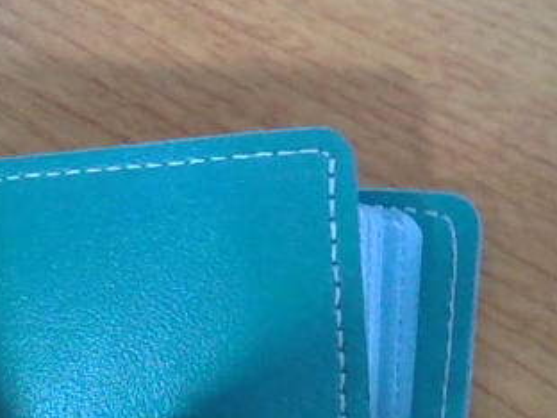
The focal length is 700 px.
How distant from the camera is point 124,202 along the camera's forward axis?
9.6 centimetres

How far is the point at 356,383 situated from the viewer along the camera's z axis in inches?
3.72

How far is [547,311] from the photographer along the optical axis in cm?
10.6

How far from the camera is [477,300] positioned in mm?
107

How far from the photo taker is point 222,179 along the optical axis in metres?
0.095

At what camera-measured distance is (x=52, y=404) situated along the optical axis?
97 millimetres

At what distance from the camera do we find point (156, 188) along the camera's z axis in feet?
0.314

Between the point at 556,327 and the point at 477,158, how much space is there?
0.088 ft

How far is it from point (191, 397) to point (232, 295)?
0.015 meters

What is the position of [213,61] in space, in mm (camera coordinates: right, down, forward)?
(-11, -24, 114)

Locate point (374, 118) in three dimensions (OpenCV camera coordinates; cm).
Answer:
(1.4, -1.4, 11.0)

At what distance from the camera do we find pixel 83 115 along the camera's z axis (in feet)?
0.389

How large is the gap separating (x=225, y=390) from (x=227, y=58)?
53 mm

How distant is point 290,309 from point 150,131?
0.135 feet

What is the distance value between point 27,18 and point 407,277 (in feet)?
0.256

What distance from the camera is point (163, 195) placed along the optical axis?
0.096 meters

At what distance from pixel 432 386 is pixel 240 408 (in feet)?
0.091

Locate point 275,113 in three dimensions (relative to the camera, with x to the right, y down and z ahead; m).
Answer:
(-0.001, -0.015, 0.112)
